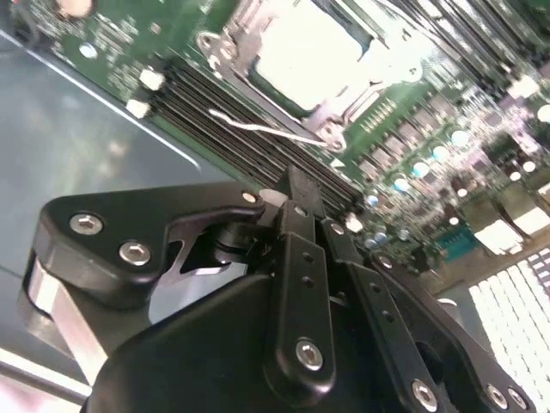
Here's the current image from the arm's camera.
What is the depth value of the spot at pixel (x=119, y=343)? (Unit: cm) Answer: Approximately 6.5cm.
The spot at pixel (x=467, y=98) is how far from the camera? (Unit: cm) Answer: It's roughly 18.2cm from the lens.
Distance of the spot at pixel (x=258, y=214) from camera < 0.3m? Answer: yep
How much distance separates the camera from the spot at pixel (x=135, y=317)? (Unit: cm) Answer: Approximately 7.1cm.
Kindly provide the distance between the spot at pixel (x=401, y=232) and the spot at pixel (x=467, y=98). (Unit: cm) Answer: Approximately 9.9cm.
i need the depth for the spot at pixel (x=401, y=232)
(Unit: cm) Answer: 24.2cm from the camera.
